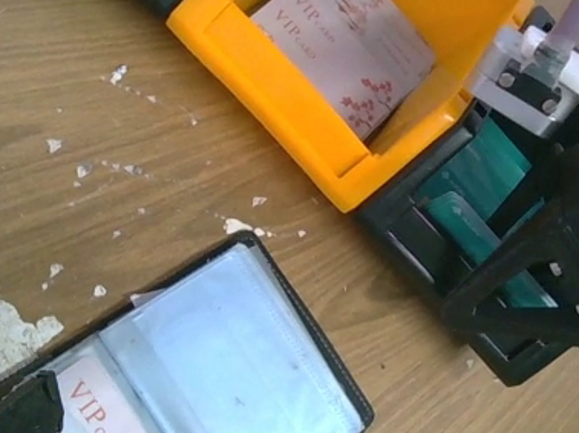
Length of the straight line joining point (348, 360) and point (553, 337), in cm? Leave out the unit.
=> 9.2
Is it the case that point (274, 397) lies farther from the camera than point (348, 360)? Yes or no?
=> no
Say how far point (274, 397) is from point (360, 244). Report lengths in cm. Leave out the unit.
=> 9.9
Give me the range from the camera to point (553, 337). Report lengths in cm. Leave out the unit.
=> 24.4
